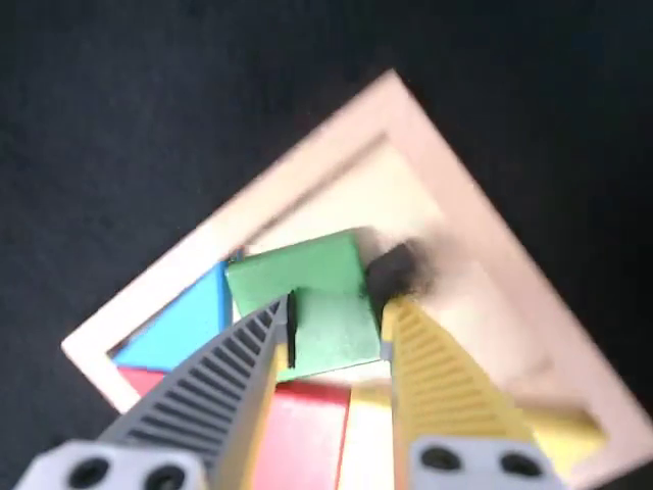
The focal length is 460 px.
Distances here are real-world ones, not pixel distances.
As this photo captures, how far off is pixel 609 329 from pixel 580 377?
1.4 cm

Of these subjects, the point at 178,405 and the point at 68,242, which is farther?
the point at 68,242

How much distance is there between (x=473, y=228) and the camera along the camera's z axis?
10.6 cm

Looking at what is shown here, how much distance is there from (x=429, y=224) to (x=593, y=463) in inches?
3.04

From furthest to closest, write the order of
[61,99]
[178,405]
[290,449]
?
[290,449]
[61,99]
[178,405]

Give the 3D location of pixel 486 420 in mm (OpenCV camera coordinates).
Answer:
(30, 32, 82)

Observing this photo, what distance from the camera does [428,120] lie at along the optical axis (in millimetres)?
97

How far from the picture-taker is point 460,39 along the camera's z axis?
3.77 inches

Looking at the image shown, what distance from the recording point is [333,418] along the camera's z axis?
12.4 centimetres

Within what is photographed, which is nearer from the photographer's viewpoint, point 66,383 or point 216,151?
point 216,151

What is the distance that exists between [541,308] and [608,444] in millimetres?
42

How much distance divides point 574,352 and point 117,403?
0.122 metres

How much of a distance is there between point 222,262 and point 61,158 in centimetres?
4.6

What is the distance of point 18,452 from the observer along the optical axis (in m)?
0.145

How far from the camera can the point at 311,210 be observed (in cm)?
11.4

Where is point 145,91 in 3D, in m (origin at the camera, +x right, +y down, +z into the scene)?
(-0.038, -0.033, 0.105)

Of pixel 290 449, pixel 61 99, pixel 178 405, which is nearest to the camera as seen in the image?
pixel 178 405

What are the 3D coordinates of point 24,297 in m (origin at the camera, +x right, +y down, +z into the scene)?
(-0.079, 0.016, 0.126)

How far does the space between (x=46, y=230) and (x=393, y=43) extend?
9.6 centimetres

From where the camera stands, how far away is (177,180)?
0.111 m

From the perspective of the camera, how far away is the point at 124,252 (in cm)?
11.9

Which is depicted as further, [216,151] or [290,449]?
[290,449]

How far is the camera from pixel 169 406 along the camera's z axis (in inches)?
3.35
